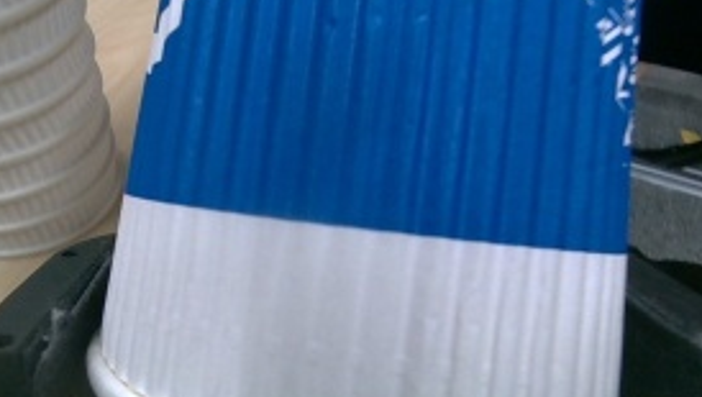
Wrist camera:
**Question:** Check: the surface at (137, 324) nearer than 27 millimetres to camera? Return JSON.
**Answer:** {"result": false}

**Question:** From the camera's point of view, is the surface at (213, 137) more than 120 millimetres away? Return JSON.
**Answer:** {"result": false}

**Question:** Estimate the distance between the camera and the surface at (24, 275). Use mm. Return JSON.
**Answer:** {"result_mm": 189}

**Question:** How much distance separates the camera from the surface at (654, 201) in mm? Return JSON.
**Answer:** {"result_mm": 1407}

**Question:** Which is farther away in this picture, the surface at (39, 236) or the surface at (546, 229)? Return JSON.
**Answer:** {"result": "surface at (39, 236)"}

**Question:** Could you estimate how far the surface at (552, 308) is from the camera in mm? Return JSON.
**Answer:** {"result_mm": 60}

